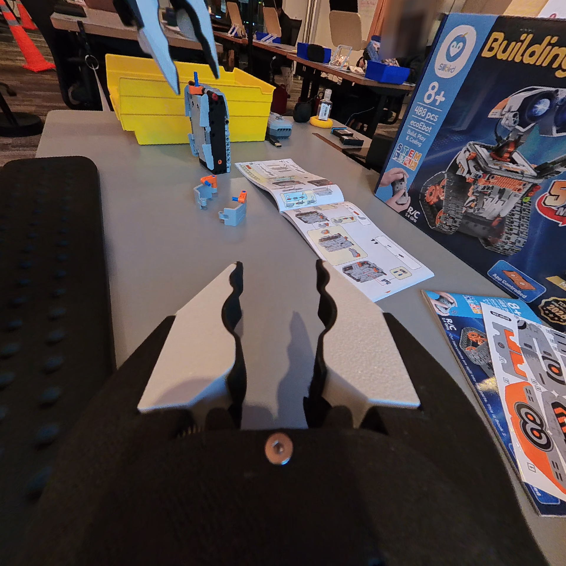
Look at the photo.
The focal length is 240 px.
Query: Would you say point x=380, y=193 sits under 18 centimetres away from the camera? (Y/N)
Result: N
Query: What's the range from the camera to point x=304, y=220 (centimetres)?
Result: 32.9 centimetres
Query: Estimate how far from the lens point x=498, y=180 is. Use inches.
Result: 10.6 inches
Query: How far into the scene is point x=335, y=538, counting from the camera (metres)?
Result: 0.039 metres
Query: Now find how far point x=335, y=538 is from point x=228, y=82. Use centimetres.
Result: 79.6 centimetres
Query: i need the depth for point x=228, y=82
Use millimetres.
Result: 599 millimetres
